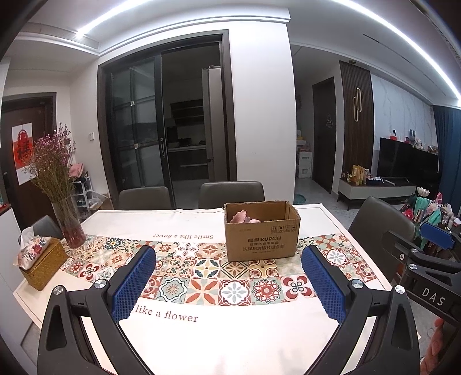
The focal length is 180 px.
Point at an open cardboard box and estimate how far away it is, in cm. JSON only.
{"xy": [262, 239], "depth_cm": 53.0}
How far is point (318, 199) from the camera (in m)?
2.711
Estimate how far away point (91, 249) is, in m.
0.615
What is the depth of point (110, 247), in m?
0.640
